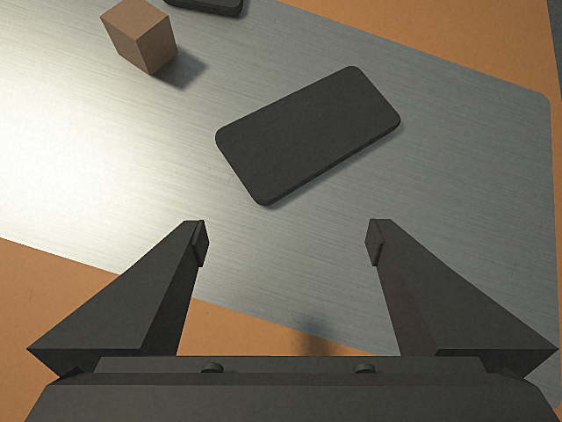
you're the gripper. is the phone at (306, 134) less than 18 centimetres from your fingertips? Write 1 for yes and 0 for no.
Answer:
1
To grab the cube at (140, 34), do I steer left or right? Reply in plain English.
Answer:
Left, I think.
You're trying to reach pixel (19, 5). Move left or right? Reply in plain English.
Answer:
Confirmed: left.
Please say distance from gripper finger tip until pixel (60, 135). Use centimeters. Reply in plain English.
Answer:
Looks like 19.1 centimetres.
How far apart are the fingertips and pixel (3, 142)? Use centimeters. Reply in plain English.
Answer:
Approximately 21.6 centimetres.
